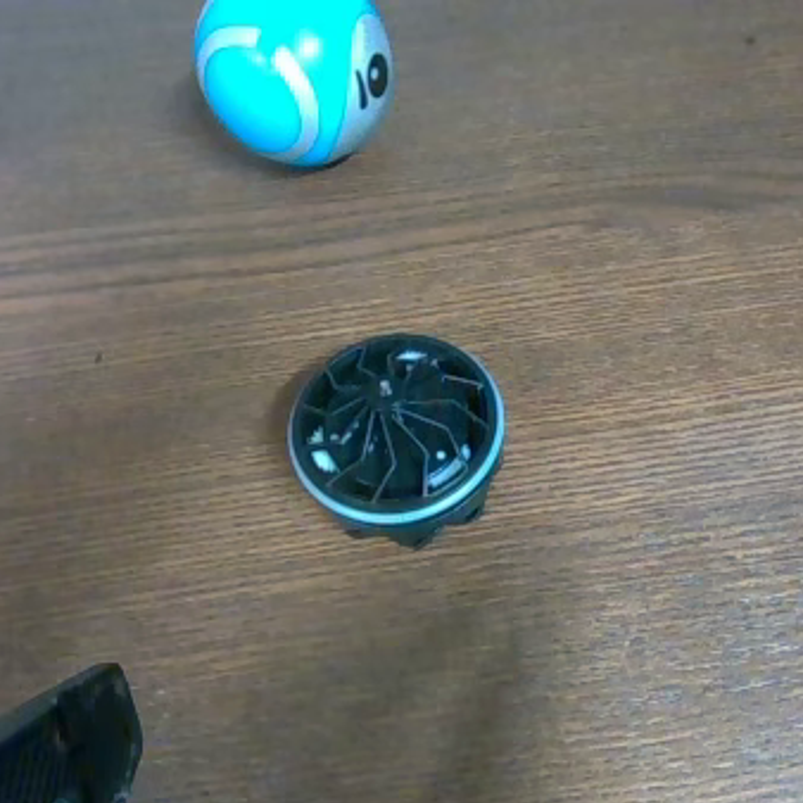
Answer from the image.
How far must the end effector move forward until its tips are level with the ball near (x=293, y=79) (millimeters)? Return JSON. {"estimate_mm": 171}
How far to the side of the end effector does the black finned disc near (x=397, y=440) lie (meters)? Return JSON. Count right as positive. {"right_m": -0.026}
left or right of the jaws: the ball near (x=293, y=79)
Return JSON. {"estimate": "left"}
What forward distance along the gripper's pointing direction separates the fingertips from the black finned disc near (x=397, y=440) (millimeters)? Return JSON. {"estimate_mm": 94}
